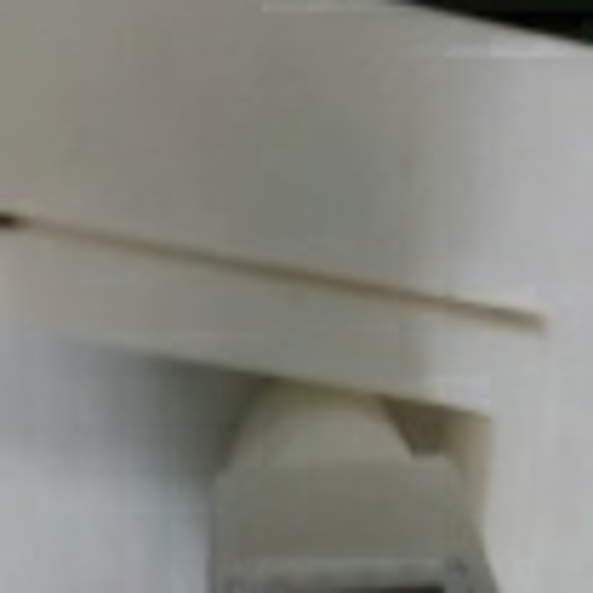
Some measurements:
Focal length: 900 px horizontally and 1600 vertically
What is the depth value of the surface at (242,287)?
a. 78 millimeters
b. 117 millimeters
b
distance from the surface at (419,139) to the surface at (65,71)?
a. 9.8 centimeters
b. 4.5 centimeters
b
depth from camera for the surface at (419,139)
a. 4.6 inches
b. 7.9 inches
a
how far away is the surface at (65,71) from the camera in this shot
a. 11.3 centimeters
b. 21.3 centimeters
a
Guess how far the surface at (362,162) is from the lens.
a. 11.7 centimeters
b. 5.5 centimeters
a
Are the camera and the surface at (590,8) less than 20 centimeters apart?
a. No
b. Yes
b
